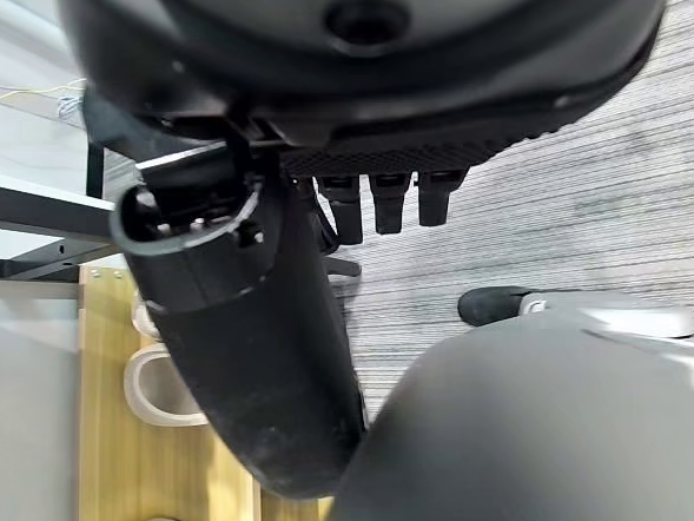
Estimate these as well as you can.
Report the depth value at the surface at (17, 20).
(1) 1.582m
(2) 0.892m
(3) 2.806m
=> (2)
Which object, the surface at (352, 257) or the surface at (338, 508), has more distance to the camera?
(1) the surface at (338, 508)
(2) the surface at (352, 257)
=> (2)
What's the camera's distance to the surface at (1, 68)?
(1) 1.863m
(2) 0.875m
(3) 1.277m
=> (2)
